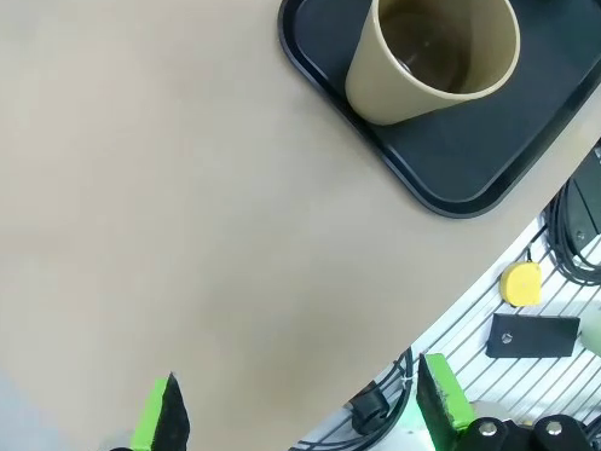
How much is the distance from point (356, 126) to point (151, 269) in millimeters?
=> 212 mm
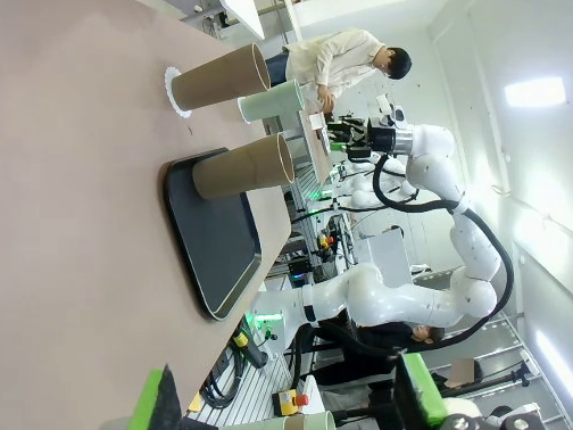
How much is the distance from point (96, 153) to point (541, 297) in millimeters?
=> 4410 mm
